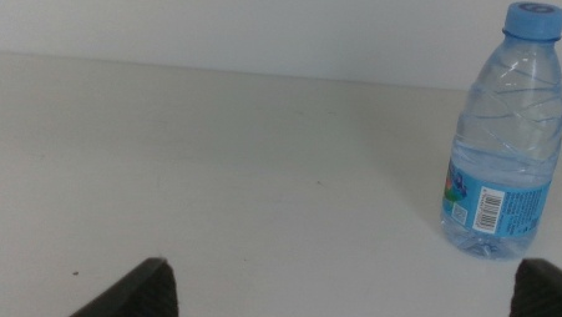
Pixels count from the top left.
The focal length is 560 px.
Pixel (171, 44) sits 65.9 centimeters from the camera.
Checking pixel (317, 28) against pixel (482, 159), the farther from the camera turns out to be pixel (317, 28).
Comparing pixel (373, 36) and pixel (283, 278), the smaller distance from the camera belongs to pixel (283, 278).
Compared with pixel (556, 196), pixel (360, 26) is farther from the lens by 16.5 centimeters.
Measured in 3D, the distance from pixel (482, 159) to pixel (283, 278) is 14.8 centimeters.
